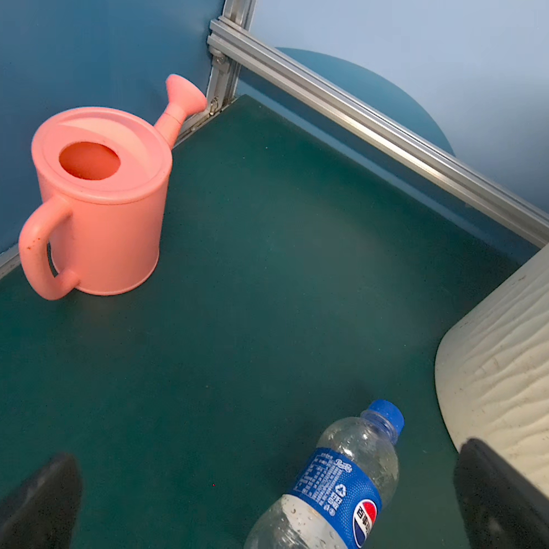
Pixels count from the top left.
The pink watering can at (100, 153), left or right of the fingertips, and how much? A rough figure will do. Left: 12 cm.
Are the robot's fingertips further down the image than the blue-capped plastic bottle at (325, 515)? No.
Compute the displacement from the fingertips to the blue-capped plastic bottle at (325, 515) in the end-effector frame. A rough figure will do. Right: 4 cm, down: 16 cm, forward: 8 cm.
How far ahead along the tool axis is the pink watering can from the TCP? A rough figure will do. Approx. 22 cm.
